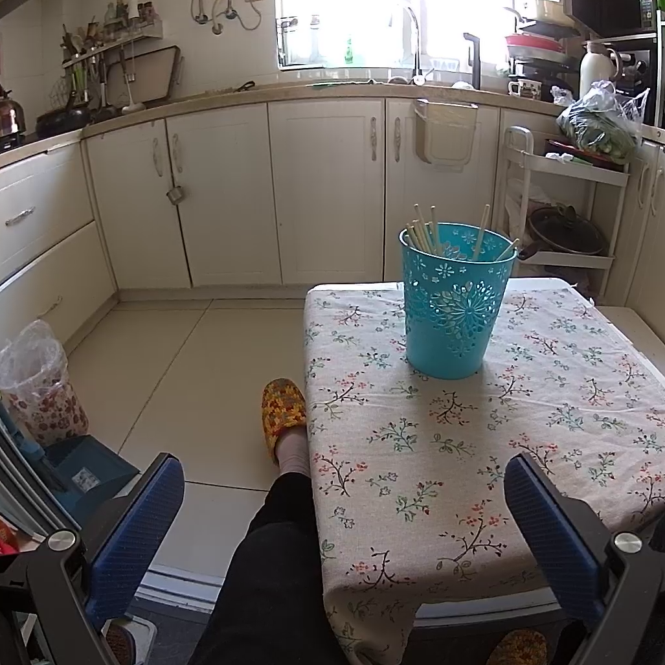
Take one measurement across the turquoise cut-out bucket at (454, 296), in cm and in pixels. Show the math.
Physical size ~ 11.2 cm
Opposite edges: (404, 304), (502, 297)
Apparent size = sqrt((502 - 404)**2 + (304 - 297)**2) = 98 px
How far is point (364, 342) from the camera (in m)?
0.540
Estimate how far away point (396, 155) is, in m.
1.161
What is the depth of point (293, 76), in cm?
146.2
